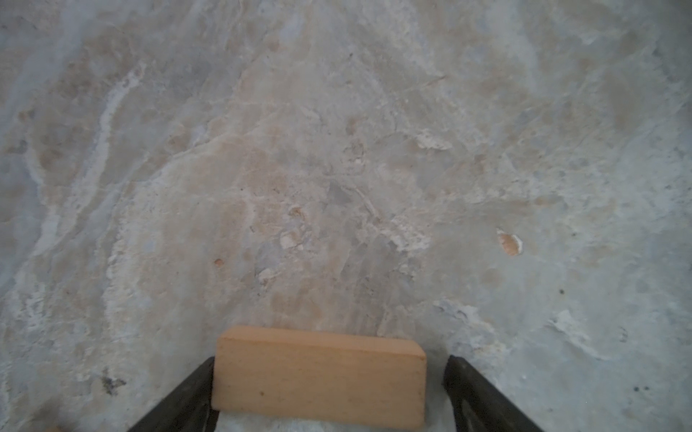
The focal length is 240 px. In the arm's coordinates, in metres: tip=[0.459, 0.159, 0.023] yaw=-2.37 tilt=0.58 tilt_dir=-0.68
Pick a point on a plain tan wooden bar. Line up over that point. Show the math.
Plain tan wooden bar: pixel (318, 375)
Going straight down, the gripper lands at: (331, 371)
Gap right in the image ~ -0.004 m
Gap up in the image ~ 0.003 m
Image right, in the arm's axes = (cos(yaw), sin(yaw)) = (cos(-2.37), sin(-2.37)) = (-0.717, -0.697)
Image up, in the arm's axes = (-sin(yaw), cos(yaw)) = (0.697, -0.717)
Move = gap right * image right + gap up * image up = -0.004 * (-0.717, -0.697) + 0.003 * (0.697, -0.717) = (0.005, 0.001) m
New position = tip + move = (0.459, 0.159) + (0.005, 0.001) = (0.464, 0.160) m
Distance to move = sqrt(0.005**2 + 0.001**2) = 0.005 m
Already lined up (within 0.02 m)? 0.005 < 0.02, so yes
